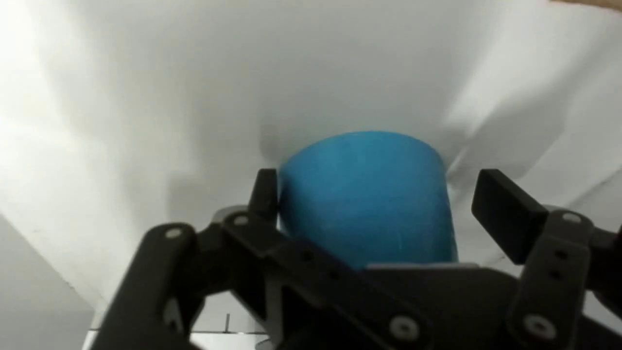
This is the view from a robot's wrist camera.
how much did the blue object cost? can't tell from a photo
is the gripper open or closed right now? it's open
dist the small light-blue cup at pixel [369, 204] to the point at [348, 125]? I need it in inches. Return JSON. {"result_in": 1.4}
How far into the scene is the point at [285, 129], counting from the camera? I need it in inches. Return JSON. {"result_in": 5.9}
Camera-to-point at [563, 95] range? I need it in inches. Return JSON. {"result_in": 5.5}
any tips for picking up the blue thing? grip its sides gently, don't squeeze hard
